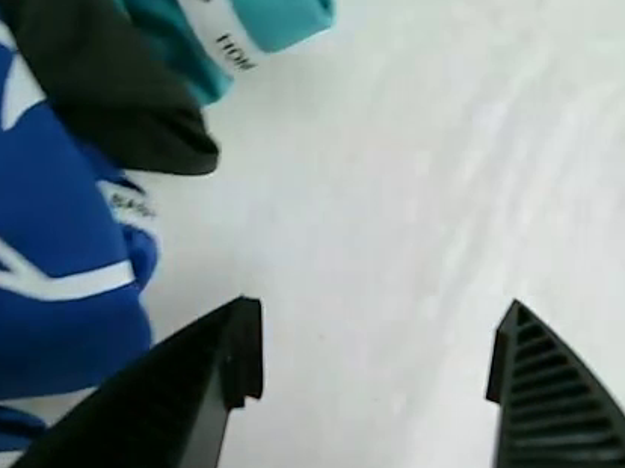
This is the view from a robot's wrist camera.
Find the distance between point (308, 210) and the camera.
7.0 in
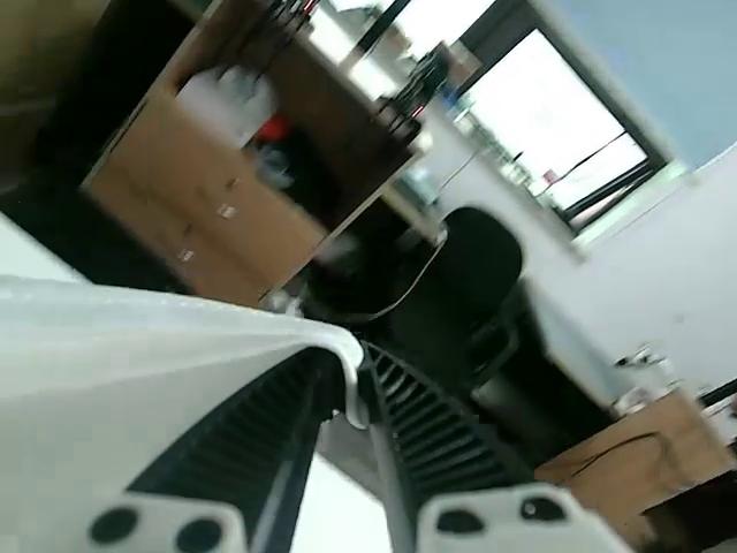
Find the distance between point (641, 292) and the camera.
106.0 in
